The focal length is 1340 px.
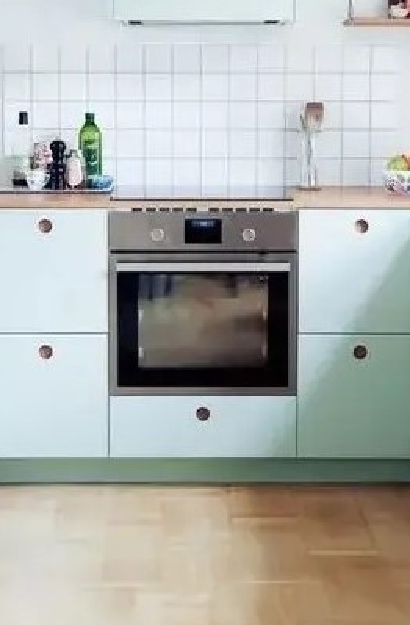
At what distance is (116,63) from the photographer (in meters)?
4.52

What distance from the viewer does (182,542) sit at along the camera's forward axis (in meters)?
3.62

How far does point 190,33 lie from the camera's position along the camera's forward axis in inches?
178

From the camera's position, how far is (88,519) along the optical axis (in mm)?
3821

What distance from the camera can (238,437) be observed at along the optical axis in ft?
13.5

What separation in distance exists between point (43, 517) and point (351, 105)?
177cm

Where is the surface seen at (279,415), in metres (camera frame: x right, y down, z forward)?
(0.23, 0.31, 4.10)

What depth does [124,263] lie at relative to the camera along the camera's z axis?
400cm

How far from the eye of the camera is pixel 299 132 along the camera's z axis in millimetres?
4574

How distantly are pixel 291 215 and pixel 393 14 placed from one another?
0.88 metres

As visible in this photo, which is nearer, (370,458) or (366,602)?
(366,602)

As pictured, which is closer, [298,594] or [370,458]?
[298,594]

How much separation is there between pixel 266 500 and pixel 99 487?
53cm

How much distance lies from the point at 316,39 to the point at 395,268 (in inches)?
37.9

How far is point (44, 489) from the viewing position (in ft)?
13.5

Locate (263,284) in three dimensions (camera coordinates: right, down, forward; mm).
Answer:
(178, -86, 4047)

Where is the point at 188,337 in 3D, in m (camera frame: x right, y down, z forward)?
(-0.05, 0.08, 4.06)

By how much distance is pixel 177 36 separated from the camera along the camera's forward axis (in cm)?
452

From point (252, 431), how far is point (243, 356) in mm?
233

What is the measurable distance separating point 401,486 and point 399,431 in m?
0.19

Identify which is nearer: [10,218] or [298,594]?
[298,594]
